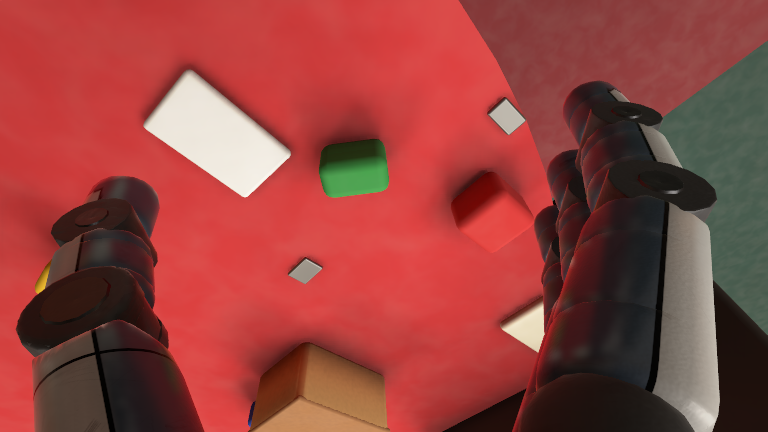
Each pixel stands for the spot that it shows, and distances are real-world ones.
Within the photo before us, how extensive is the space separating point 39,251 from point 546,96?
1.115m

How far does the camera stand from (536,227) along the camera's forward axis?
14.7cm

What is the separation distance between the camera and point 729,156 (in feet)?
4.146

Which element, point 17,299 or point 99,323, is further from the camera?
point 17,299

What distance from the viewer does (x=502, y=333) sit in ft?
1.550

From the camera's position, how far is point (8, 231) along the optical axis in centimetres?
34.0

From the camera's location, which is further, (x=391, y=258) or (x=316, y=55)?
(x=391, y=258)

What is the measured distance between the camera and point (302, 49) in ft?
0.867

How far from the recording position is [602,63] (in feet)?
3.419

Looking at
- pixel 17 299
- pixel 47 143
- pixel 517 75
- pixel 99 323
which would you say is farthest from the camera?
pixel 517 75

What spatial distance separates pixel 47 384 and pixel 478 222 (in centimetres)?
27.9

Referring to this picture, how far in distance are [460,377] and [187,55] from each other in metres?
0.478

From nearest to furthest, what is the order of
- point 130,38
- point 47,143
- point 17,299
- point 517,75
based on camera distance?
point 130,38, point 47,143, point 17,299, point 517,75

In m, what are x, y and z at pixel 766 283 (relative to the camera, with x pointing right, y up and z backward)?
(1.616, -0.285, -1.667)

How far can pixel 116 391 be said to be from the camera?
6.6 centimetres

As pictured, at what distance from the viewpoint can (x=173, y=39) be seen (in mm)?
256

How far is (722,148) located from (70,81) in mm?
1614

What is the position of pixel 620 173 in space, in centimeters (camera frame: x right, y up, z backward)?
(4.5, 0.8, -7.5)

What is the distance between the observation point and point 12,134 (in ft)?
0.944

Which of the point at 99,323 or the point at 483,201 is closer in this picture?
the point at 99,323

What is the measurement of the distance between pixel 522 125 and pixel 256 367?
409 mm

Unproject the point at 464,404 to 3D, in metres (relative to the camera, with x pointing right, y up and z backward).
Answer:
(0.117, -0.273, -0.573)

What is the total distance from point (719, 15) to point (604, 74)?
284 mm
